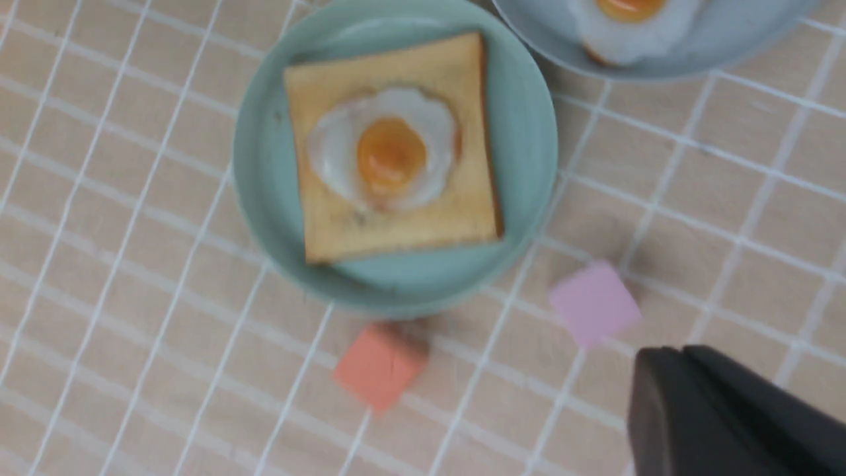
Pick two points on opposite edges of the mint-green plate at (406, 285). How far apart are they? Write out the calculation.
Physical size: about 18.9 cm
Opposite edges: (233, 159), (556, 159)
Apparent size = 556 - 233 = 323 px
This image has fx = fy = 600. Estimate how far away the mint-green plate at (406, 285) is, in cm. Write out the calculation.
Distance from the camera = focal length * physical size / apparent size = 600 * 18.9 / 323 = 35.1 cm
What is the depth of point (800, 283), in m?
0.314
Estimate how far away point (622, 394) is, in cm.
32.9
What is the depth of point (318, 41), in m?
0.359
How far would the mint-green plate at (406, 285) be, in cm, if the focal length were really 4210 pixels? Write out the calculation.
Distance from the camera = focal length * physical size / apparent size = 4210 * 18.9 / 323 = 246.3 cm
